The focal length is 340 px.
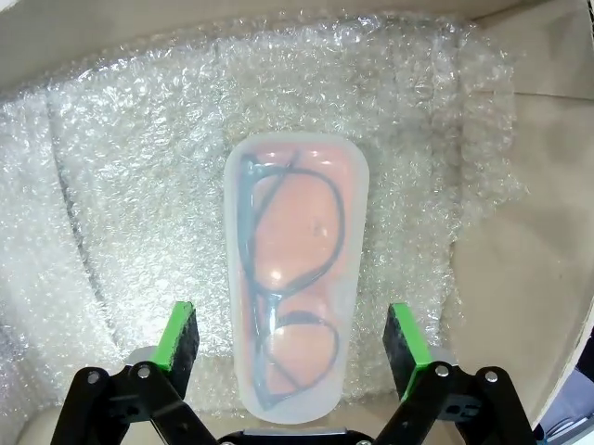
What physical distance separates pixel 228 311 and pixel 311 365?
0.185 feet

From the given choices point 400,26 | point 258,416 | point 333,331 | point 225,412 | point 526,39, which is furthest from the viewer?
point 225,412

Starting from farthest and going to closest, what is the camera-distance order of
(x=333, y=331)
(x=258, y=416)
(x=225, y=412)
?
(x=225, y=412), (x=258, y=416), (x=333, y=331)

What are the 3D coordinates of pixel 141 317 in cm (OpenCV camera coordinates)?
(-9.5, 5.4, 18.5)

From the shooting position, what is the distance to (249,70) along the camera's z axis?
0.139 m

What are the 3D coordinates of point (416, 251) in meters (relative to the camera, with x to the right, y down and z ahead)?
(0.065, 0.013, 0.176)

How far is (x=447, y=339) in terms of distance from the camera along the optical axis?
187 millimetres

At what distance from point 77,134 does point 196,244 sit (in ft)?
0.287

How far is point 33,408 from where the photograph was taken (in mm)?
194

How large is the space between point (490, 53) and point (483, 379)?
0.133 meters

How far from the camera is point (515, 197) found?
0.123 meters

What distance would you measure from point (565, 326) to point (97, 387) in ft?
0.536

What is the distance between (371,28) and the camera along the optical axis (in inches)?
5.05

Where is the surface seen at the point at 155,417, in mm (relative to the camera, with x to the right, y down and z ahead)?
(-37, 50, 73)

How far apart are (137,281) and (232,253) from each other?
6.8cm

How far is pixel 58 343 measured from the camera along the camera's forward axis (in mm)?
189

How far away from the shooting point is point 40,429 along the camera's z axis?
18.2 cm

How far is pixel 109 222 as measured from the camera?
0.162 m

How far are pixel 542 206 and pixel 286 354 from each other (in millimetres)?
142

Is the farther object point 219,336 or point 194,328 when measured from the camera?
point 219,336

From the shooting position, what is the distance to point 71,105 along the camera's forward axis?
13.5cm

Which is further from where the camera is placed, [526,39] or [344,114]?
[344,114]

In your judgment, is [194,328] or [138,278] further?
[138,278]
